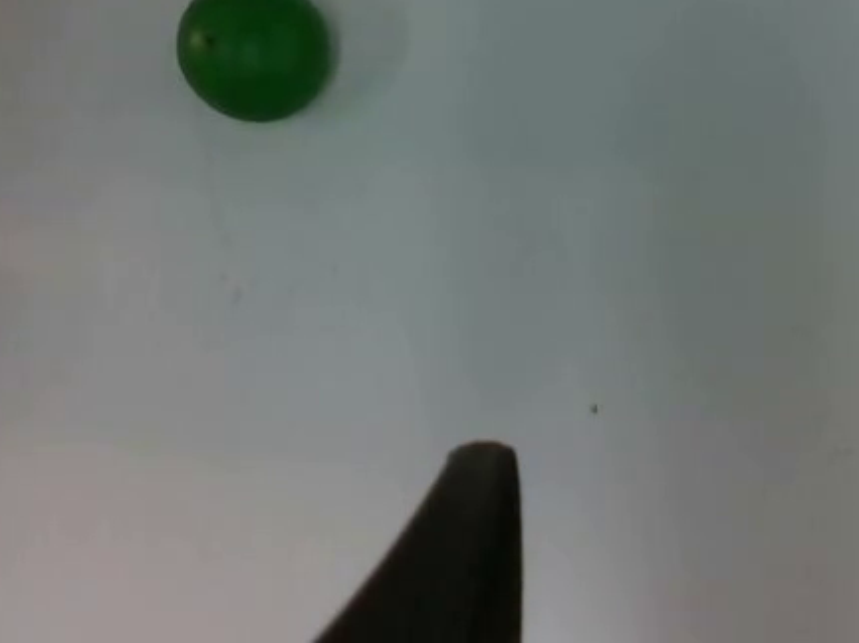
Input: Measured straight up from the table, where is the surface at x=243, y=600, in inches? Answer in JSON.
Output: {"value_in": 0.0}
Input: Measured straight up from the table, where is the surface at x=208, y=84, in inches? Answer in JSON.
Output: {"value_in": 1.2}
